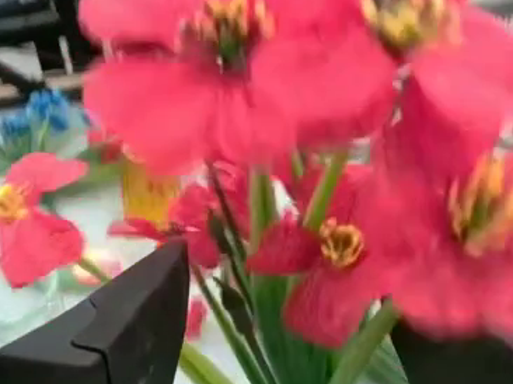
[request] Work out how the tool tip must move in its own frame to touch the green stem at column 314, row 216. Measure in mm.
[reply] 4 to the right, 17 up, 12 back
